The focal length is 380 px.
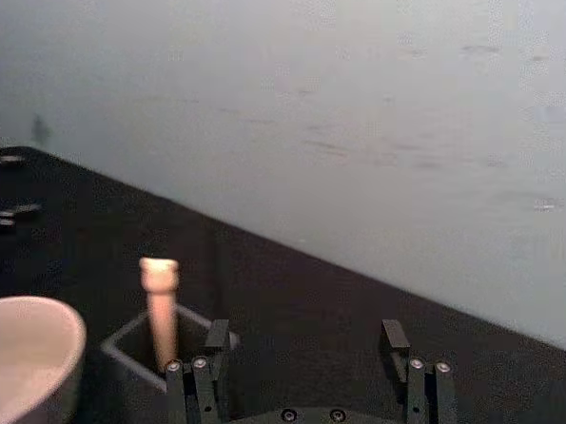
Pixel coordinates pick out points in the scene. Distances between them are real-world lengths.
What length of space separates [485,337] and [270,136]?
0.35 meters

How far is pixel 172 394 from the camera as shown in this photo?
123 mm

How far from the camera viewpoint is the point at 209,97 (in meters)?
0.52

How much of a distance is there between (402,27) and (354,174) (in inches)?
6.60

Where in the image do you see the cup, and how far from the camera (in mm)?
(24, 356), 333 mm

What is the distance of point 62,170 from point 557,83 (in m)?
0.78

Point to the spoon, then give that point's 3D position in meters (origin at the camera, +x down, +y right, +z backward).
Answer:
[159, 299], at (0.055, -0.078, -0.236)

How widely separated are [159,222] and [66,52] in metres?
0.35

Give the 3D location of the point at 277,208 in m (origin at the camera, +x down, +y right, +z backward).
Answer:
(-0.005, -0.008, -0.540)

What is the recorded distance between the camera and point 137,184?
0.68m

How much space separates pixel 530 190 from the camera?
14.45 inches

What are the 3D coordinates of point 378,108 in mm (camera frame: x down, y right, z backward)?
(-114, 105, -411)

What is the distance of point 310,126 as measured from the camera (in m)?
0.46

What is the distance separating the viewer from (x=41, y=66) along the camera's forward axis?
0.69 m

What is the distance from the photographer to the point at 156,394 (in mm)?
207

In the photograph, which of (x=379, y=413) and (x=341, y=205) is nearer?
(x=379, y=413)

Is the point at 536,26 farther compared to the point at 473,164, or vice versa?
the point at 473,164

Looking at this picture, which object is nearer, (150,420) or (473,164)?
(150,420)

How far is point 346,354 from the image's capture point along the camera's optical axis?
38.2cm
